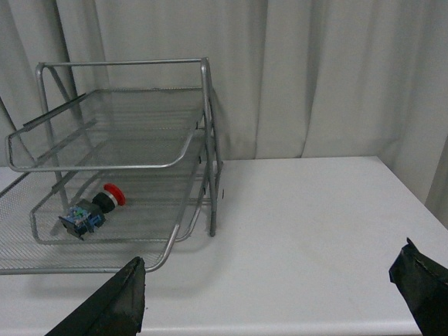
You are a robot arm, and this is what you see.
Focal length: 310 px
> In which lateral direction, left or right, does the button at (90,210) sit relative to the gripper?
Left
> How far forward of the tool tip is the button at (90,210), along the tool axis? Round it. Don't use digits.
Ten inches
